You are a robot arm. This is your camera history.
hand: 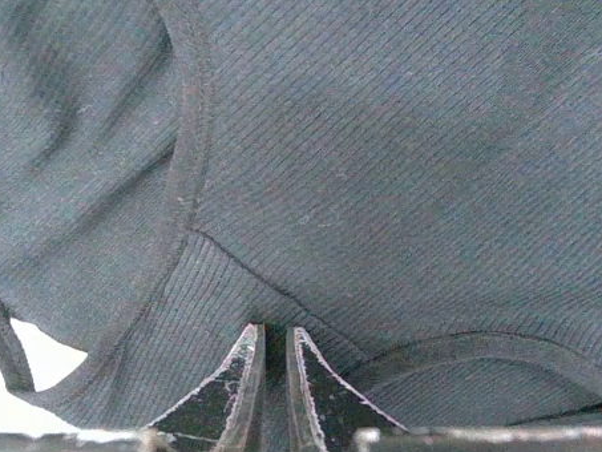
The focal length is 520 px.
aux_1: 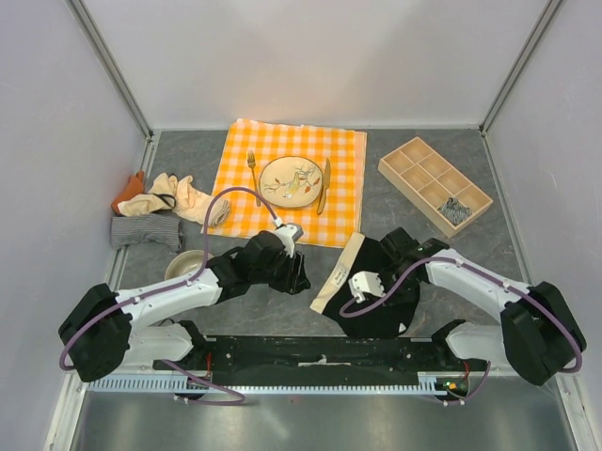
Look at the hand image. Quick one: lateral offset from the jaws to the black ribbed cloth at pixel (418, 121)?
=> Right by 33 mm
